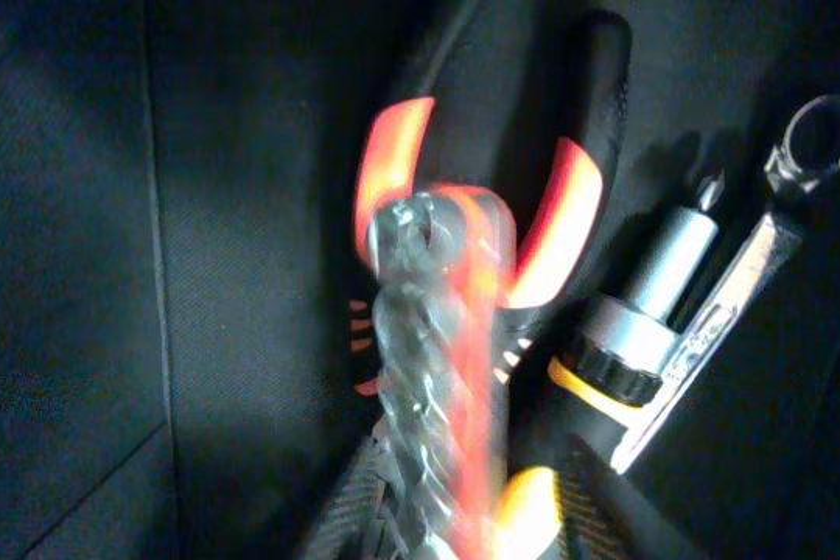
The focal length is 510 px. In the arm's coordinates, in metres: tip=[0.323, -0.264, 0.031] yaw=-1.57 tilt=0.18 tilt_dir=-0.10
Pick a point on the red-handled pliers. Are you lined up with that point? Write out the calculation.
Red-handled pliers: at (593, 123)
Spot straight below the gripper: (463, 458)
Offset right in the picture ~ 0.027 m
Offset up in the picture ~ 0.062 m
Picture right, in the arm's axes = (cos(yaw), sin(yaw)) = (cos(-1.57), sin(-1.57)) = (0.001, -1.000)
Picture up, in the arm's axes = (-sin(yaw), cos(yaw)) = (1.000, 0.001)
Move = offset right * picture right + offset up * picture up = 0.027 * (0.001, -1.000) + 0.062 * (1.000, 0.001) = (0.062, -0.027) m
Target = tip + move = (0.323, -0.264) + (0.062, -0.027) = (0.385, -0.291) m
Length of the move = sqrt(0.062**2 + (-0.027)**2) = 0.068 m
Lined up (within 0.02 m)? 0.068 >= 0.02, so no
